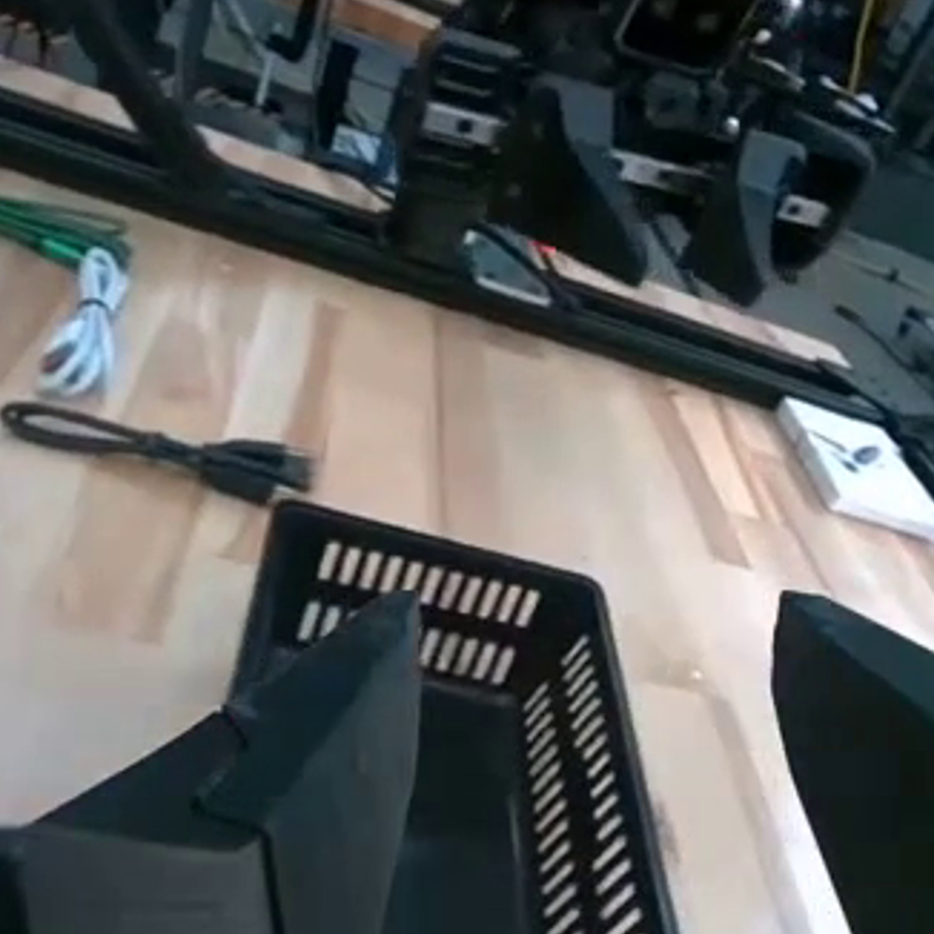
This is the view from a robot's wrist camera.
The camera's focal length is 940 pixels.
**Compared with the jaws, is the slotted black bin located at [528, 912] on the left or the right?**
left

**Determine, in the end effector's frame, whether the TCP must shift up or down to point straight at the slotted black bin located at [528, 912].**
down

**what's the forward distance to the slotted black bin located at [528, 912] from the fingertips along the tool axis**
about 0.110 meters

